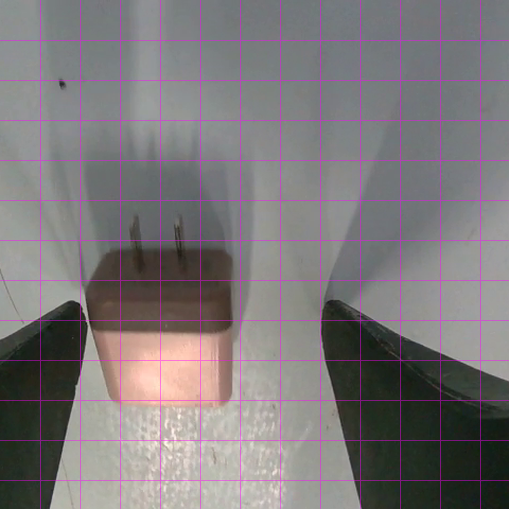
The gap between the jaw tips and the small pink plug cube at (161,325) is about 2.4 centimetres.
